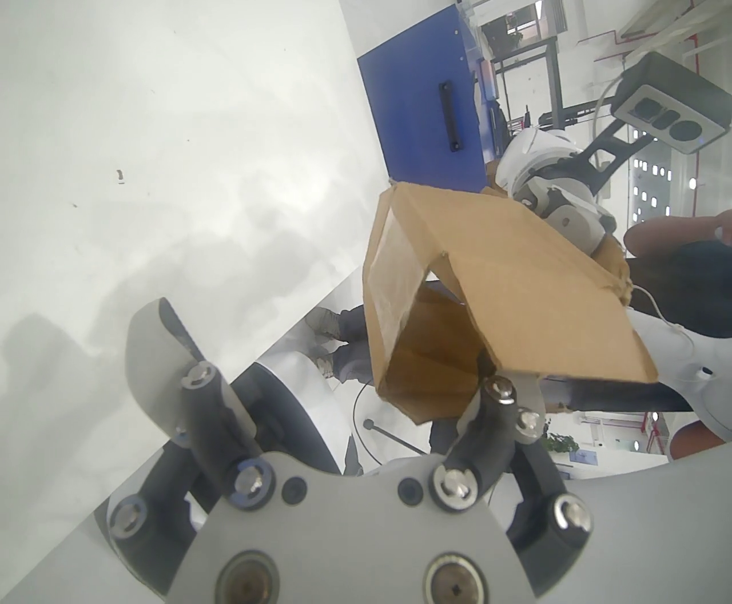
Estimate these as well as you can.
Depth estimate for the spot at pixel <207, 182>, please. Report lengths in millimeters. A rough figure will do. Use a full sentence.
From the viewpoint of this photo, the spot at pixel <207, 182> is 276 mm away.

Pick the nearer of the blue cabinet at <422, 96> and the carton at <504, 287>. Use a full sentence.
Out of the blue cabinet at <422, 96> and the carton at <504, 287>, closest to the camera is the carton.

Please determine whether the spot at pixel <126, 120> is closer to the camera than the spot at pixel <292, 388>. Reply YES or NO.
YES

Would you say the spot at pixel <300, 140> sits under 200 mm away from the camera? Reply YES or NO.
NO

